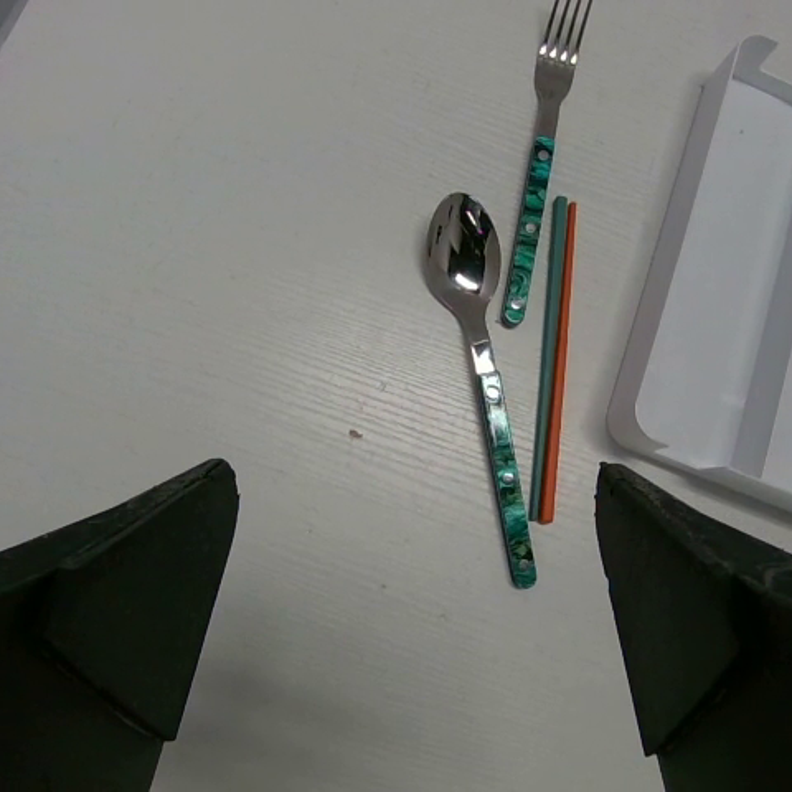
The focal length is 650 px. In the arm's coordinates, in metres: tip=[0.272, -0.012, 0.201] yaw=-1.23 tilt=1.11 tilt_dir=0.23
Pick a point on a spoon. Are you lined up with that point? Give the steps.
Spoon: at (461, 271)
Spot straight below the gripper: (353, 511)
Offset right in the image ~ 0.052 m
Offset up in the image ~ 0.126 m
Image right, in the arm's axes = (cos(yaw), sin(yaw)) = (cos(-1.23), sin(-1.23)) = (0.334, -0.942)
Image up, in the arm's axes = (-sin(yaw), cos(yaw)) = (0.942, 0.334)
Move = offset right * image right + offset up * image up = 0.052 * (0.334, -0.942) + 0.126 * (0.942, 0.334) = (0.136, -0.007) m
Target = tip + move = (0.272, -0.012) + (0.136, -0.007) = (0.408, -0.019) m
Distance to move = sqrt(0.136**2 + (-0.007)**2) = 0.136 m
Lined up (within 0.02 m)? 0.136 >= 0.02, so no
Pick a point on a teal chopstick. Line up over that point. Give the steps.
Teal chopstick: at (553, 304)
Spot straight below the gripper: (353, 511)
Offset right in the image ~ 0.111 m
Offset up in the image ~ 0.118 m
Image right, in the arm's axes = (cos(yaw), sin(yaw)) = (cos(-1.23), sin(-1.23)) = (0.334, -0.942)
Image up, in the arm's axes = (-sin(yaw), cos(yaw)) = (0.942, 0.334)
Move = offset right * image right + offset up * image up = 0.111 * (0.334, -0.942) + 0.118 * (0.942, 0.334) = (0.148, -0.065) m
Target = tip + move = (0.272, -0.012) + (0.148, -0.065) = (0.420, -0.077) m
Distance to move = sqrt(0.148**2 + (-0.065)**2) = 0.162 m
Already lined up (within 0.02 m)? 0.162 >= 0.02, so no
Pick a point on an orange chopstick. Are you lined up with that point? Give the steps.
Orange chopstick: at (545, 515)
Spot straight below the gripper: (353, 511)
Offset right in the image ~ 0.102 m
Offset up in the image ~ -0.001 m
Image right, in the arm's axes = (cos(yaw), sin(yaw)) = (cos(-1.23), sin(-1.23)) = (0.334, -0.942)
Image up, in the arm's axes = (-sin(yaw), cos(yaw)) = (0.942, 0.334)
Move = offset right * image right + offset up * image up = 0.102 * (0.334, -0.942) + (-0.001) * (0.942, 0.334) = (0.033, -0.096) m
Target = tip + move = (0.272, -0.012) + (0.033, -0.096) = (0.305, -0.108) m
Distance to move = sqrt(0.033**2 + (-0.096)**2) = 0.102 m
Lined up (within 0.02 m)? 0.102 >= 0.02, so no
